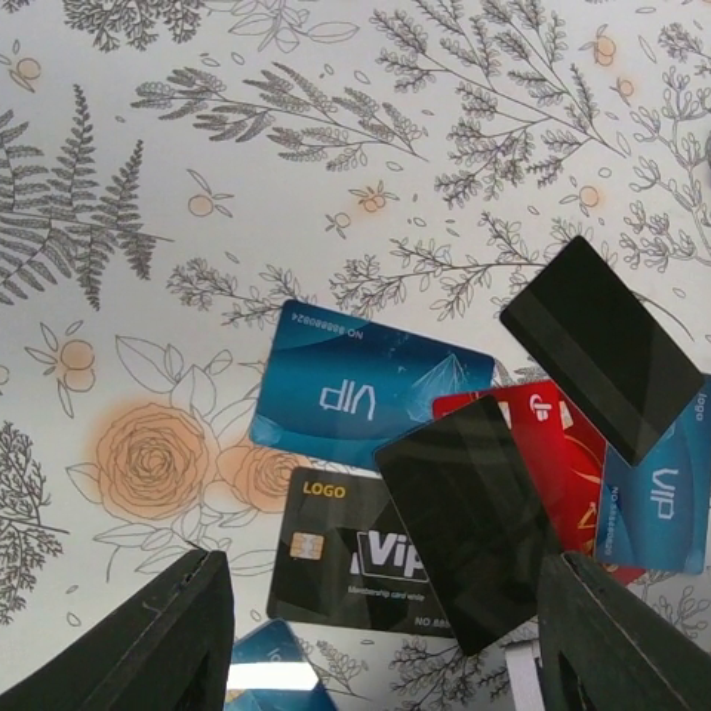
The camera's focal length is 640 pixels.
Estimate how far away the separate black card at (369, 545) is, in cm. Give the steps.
Actual size ≈ 5.3 cm
Edges: (358, 628), (379, 480)
Apparent size = √((379 - 358)² + (628 - 480)²) = 149 px
Depth = focal length · actual size / apparent size = 640 · 5.3 / 149 = 22.8 cm
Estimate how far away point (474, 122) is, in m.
0.261
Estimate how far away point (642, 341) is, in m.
0.271
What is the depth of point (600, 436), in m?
0.262
